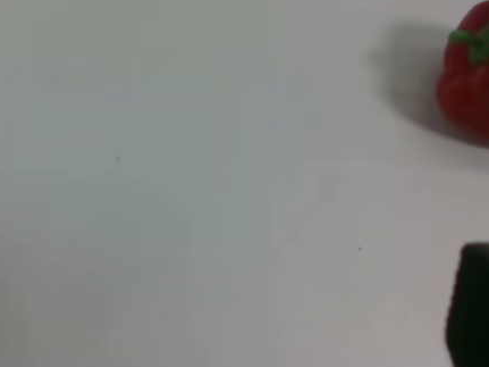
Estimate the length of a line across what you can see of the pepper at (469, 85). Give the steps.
Real size ≈ 7.1 cm
Edges: (469, 10), (469, 135)
Size in the image = 135 − 10 = 125 px
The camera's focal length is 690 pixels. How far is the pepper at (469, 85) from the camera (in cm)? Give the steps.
Distance = focal length × real size ÷ size in the image = 690 × 7.1 ÷ 125 = 39.2 cm
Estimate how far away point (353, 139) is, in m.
0.40
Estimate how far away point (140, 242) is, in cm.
36.6
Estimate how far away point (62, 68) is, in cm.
41.8
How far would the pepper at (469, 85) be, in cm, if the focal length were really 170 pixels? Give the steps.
Distance = focal length × real size ÷ size in the image = 170 × 7.1 ÷ 125 = 9.7 cm
